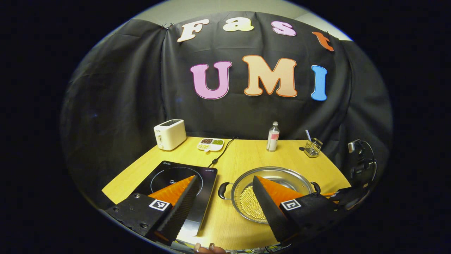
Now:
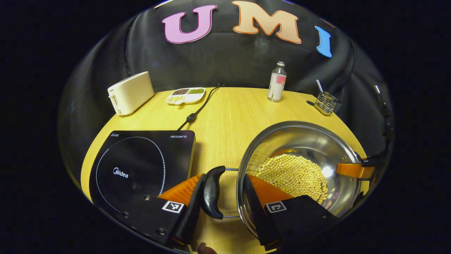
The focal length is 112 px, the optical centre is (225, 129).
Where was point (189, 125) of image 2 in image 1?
[213, 165]
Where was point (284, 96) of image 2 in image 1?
[280, 146]
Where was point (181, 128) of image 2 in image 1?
[209, 166]
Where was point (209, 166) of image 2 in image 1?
hidden
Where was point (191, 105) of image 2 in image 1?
[214, 152]
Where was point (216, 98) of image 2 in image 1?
[231, 149]
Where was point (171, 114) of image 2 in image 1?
[201, 157]
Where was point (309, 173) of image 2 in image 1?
hidden
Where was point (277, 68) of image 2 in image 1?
[272, 127]
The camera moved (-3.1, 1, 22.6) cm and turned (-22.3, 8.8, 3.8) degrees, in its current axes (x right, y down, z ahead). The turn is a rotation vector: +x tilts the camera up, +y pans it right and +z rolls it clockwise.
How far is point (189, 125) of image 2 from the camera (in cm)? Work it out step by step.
Same point in image 1: (213, 165)
Lens distortion: too large to triangulate
Depth ≈ 29.5 cm
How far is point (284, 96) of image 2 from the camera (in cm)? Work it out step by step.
Same point in image 1: (280, 146)
Lens distortion: too large to triangulate
Depth ≈ 44.8 cm
